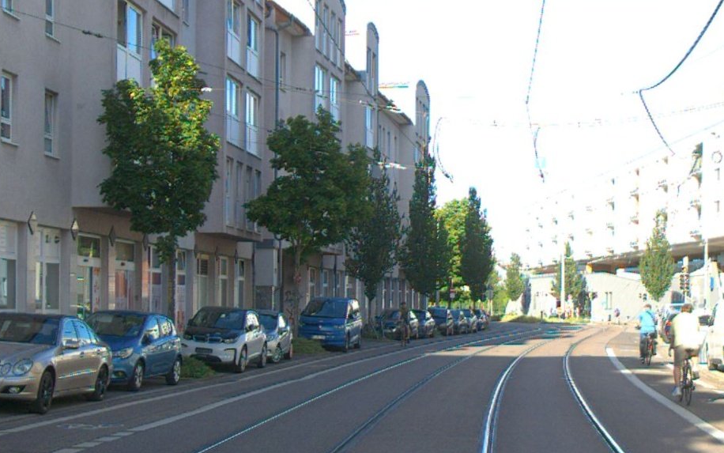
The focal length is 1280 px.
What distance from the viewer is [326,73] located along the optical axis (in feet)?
192

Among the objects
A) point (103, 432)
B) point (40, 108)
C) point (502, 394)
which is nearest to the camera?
point (103, 432)

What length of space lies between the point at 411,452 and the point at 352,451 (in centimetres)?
64

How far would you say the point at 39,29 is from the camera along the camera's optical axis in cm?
2969

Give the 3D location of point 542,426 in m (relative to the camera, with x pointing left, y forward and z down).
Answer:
(-2.35, 16.48, 2.47)

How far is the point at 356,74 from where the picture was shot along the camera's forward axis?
66494 mm

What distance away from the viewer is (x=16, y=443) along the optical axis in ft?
47.6

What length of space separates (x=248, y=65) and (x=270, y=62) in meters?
6.64

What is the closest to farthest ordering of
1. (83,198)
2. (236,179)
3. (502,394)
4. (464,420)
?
(464,420) → (502,394) → (83,198) → (236,179)

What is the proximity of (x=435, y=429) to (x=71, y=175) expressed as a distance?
18048 mm

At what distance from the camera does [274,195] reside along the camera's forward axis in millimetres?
44270

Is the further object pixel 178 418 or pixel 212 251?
pixel 212 251

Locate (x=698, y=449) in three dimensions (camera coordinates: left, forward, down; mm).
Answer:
(-3749, 14111, 2364)

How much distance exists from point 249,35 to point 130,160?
635 inches

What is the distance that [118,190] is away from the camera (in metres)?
30.9

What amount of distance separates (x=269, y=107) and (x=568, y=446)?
4022 centimetres

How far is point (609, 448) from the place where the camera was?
14.0 metres

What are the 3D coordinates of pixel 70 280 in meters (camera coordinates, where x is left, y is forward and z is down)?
(7.22, 31.67, 1.28)

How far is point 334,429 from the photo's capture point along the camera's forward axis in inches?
629

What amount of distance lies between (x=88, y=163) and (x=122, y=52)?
307 cm

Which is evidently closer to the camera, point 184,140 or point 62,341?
point 62,341

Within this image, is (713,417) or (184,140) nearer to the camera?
(713,417)

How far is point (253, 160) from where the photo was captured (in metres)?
47.1
